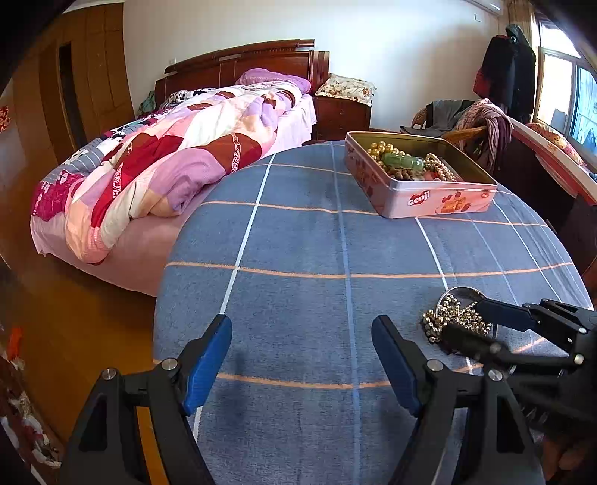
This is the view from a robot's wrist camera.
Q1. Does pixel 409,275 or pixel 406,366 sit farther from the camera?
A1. Pixel 409,275.

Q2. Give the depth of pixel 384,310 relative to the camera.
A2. Approx. 16.2cm.

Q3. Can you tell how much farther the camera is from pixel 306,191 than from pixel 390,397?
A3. Approx. 15.0cm.

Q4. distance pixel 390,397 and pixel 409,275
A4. Approx. 10.6cm.

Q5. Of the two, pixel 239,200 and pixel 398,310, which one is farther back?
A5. Pixel 239,200.

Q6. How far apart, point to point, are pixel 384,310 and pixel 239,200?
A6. Approx. 18.8cm.

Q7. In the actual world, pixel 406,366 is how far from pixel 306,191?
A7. Approx. 22.8cm.

